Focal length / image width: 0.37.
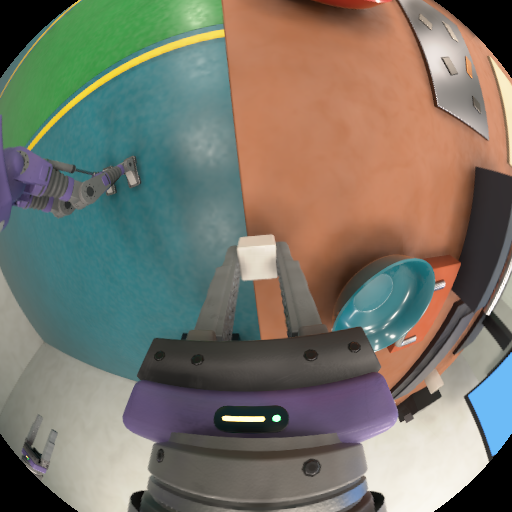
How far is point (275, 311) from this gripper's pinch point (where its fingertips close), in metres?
0.098

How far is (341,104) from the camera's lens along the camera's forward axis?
12.2cm

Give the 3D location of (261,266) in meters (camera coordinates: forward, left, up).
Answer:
(0.146, -0.004, -0.008)

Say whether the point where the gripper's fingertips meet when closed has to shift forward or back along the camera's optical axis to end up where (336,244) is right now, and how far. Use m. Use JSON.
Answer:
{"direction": "forward", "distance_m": 0.019}

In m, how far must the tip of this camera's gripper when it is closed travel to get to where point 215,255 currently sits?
0.929

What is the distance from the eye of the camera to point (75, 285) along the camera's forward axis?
1230 millimetres

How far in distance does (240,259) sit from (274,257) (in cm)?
2.6

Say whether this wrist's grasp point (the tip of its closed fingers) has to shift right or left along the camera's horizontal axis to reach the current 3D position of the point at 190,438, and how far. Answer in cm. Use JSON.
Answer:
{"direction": "left", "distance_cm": 1.6}

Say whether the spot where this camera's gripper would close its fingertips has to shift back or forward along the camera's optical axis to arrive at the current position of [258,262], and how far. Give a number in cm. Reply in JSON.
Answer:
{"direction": "back", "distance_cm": 2.4}

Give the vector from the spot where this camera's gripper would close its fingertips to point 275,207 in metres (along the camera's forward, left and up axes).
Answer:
(0.003, -0.016, 0.042)

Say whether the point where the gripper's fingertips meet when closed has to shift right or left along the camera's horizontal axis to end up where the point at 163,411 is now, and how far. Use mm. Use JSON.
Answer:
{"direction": "left", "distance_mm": 28}

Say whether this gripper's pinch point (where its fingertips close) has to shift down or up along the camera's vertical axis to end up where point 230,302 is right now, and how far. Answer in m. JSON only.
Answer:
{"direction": "down", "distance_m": 0.029}

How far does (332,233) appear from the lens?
0.596ft

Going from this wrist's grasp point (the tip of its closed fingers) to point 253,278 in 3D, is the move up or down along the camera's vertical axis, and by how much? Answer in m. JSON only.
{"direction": "down", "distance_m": 0.022}

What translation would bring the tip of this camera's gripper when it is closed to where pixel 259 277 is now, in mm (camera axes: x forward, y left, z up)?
(-17, -1, -21)

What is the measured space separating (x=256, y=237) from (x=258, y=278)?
3.4 centimetres

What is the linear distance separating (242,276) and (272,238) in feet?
0.128

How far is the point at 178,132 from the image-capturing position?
75.5 cm

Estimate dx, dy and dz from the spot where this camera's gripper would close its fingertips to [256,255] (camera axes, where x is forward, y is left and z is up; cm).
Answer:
(-2.6, 0.1, -0.3)

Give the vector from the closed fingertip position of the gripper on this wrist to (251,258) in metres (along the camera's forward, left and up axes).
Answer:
(-0.025, 0.005, -0.005)
